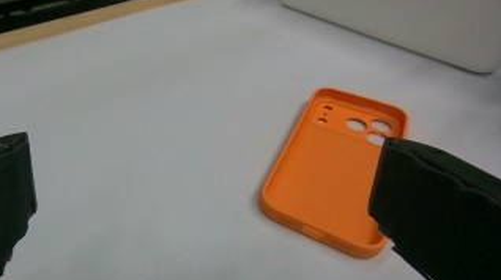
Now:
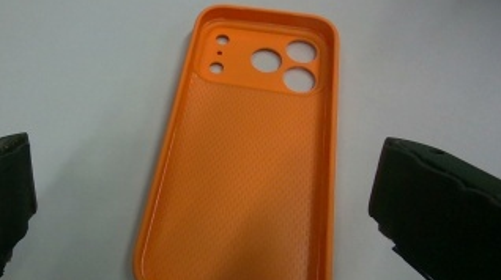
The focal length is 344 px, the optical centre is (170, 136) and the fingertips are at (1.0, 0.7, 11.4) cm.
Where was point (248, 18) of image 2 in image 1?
[347, 99]
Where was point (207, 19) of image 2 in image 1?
[319, 95]
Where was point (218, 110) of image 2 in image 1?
[321, 141]
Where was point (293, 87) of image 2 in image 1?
[373, 142]
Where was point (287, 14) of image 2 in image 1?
[375, 102]
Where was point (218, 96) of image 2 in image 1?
[322, 135]
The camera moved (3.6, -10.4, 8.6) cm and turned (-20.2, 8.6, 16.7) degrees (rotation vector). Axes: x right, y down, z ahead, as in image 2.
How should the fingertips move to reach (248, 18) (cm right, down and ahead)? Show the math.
Match in image 1: (347, 99)
Lens distortion: small
Corrected for the turn = (347, 99) rotated by (20.2, -8.6, -16.7) degrees = (267, -74)
Shift in y = -74 - 18 = -92 px
Pixels from centre = -74 - 136 = -210 px
Depth = (focal length * move down - pixels from centre * move ahead) / shift = (344 * (-10.4) - (-210) * 8.6) / (-92) = (-3577.6 - (-1806)) / (-92) = -1771.6 / (-92) = 19.3 cm
Right of the camera = (x - centre x) * depth / focal length = (248 - 170) * 19.3 / 344 = 4.4 cm
Down from the camera = (y - centre y) * depth / focal length = (18 - 136) * 19.3 / 344 = -6.6 cm
Offset = (right, down, depth) - fingertips = (4.4, -6.6, 19.3) - (1.0, 0.7, 11.4) = (3.4, -7.3, 7.9) cm
Would closing now pinch that exact spot? no
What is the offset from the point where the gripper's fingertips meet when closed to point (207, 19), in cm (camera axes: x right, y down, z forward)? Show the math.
Match in image 1: (319, 95)
Lens distortion: small
Corrected for the turn = (319, 95) rotated by (20.2, -8.6, -16.7) degrees = (239, -71)
Shift in y = -71 - 19 = -90 px
Pixels from centre = -71 - 136 = -207 px
Depth = (focal length * move down - pixels from centre * move ahead) / shift = (344 * (-10.4) - (-207) * 8.6) / (-90) = (-3577.6 - (-1780.2)) / (-90) = -1797.4 / (-90) = 20.0 cm
Right of the camera = (x - centre x) * depth / focal length = (207 - 170) * 20.0 / 344 = 2.2 cm
Down from the camera = (y - centre y) * depth / focal length = (19 - 136) * 20.0 / 344 = -6.8 cm
Offset = (right, down, depth) - fingertips = (2.2, -6.8, 20.0) - (1.0, 0.7, 11.4) = (1.2, -7.5, 8.6) cm
Would closing now pinch that exact spot? no
